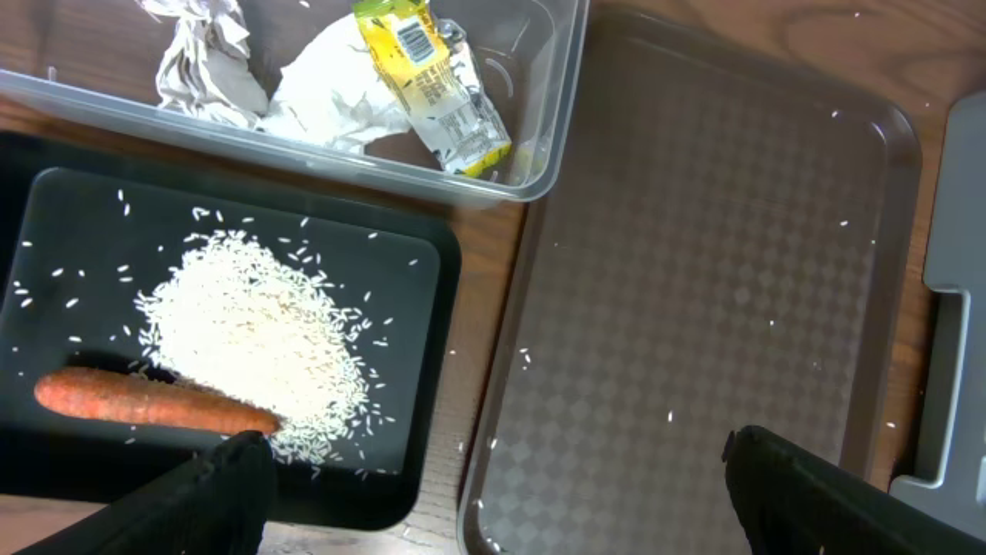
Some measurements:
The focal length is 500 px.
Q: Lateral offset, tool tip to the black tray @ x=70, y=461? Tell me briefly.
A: I'd say 25.4 centimetres left.
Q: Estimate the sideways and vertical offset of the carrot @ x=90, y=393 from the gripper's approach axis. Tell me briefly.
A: The gripper should go 23.1 centimetres left and 11.1 centimetres down.
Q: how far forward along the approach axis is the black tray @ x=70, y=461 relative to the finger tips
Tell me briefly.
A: 14.6 centimetres along the approach axis.
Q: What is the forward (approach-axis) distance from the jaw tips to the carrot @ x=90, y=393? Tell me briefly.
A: About 15.2 centimetres.
